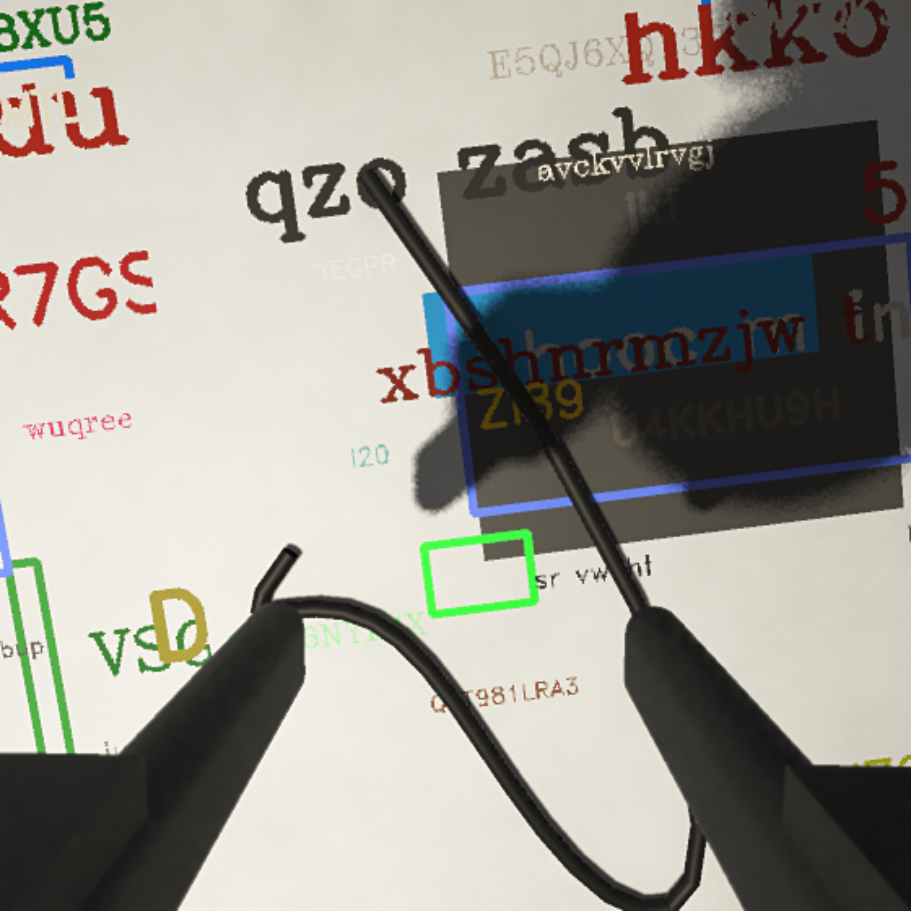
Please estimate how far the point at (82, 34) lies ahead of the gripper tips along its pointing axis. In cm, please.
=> 8.2cm.
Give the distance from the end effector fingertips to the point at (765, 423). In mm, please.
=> 137mm.
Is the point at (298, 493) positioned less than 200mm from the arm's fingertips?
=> Yes.
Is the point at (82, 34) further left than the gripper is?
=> Yes.
